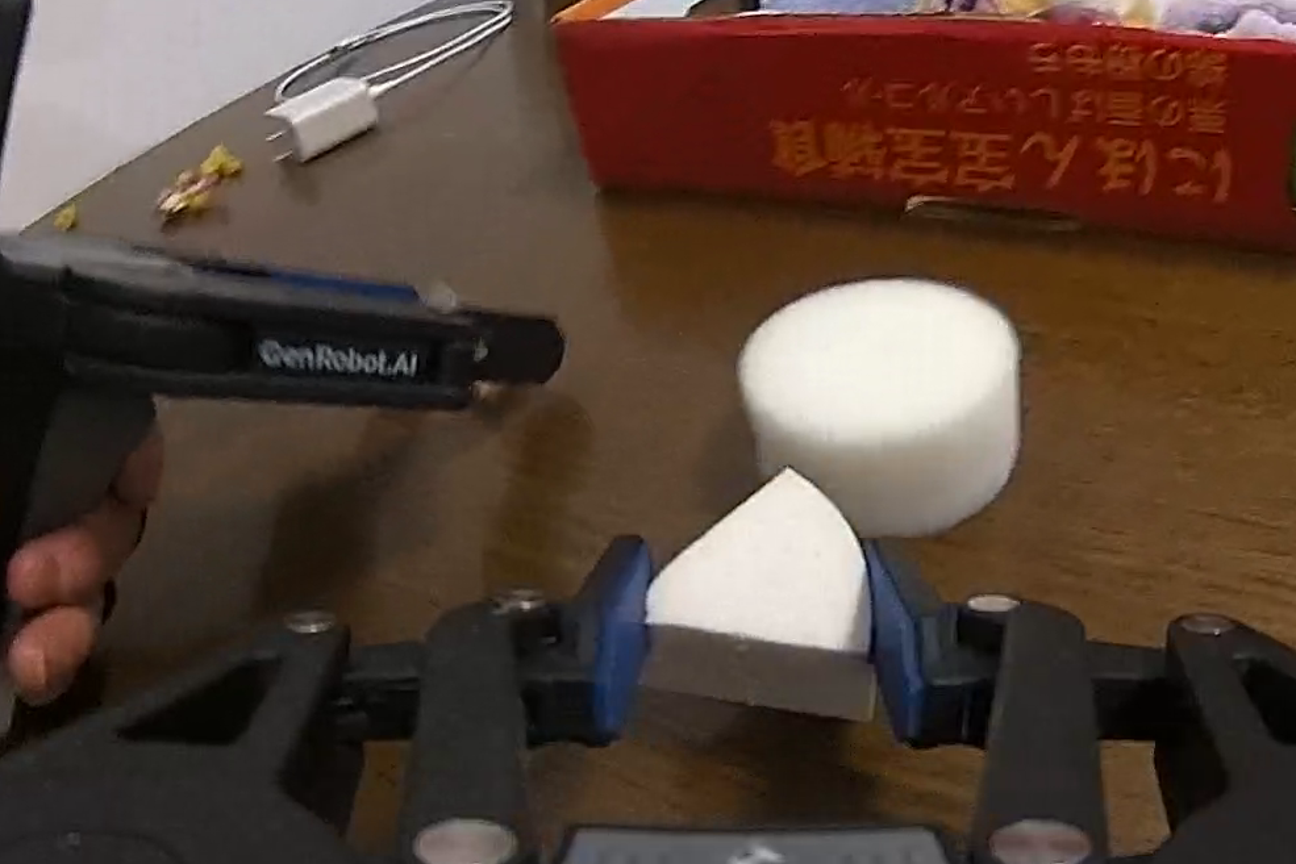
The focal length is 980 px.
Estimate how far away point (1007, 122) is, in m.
0.285
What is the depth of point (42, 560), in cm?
15.1
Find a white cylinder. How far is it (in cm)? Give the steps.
Location: (883, 387)
Opposite edges: (745, 407), (1019, 407)
Span in pixels = 1019 - 745 = 274 px
Real span ~ 5.7 cm
Depth = focal length * real span / span in pixels = 980 * 5.7 / 274 = 20.4 cm
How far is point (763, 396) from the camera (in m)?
0.202
